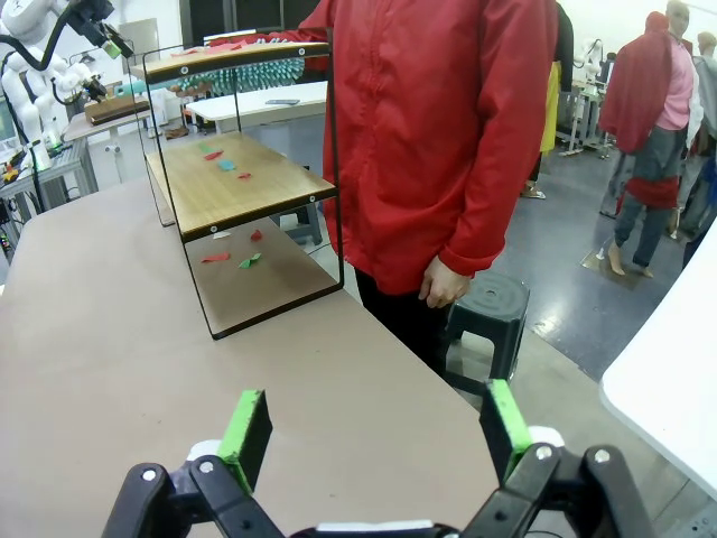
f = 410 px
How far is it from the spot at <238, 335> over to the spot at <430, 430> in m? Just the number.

0.280

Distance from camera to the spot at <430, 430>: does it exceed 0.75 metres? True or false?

false

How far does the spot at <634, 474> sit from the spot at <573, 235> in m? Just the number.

1.694

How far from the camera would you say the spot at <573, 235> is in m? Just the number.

2.375

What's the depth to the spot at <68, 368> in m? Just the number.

0.459

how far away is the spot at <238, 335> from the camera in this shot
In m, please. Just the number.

0.523

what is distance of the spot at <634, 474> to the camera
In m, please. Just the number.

1.051

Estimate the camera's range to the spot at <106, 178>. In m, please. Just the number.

3.224

